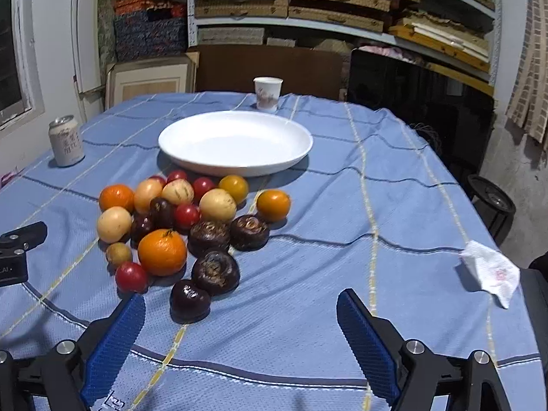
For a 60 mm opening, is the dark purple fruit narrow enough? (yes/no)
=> Yes.
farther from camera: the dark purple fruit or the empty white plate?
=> The empty white plate.
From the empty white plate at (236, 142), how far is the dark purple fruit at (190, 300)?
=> 339 mm.
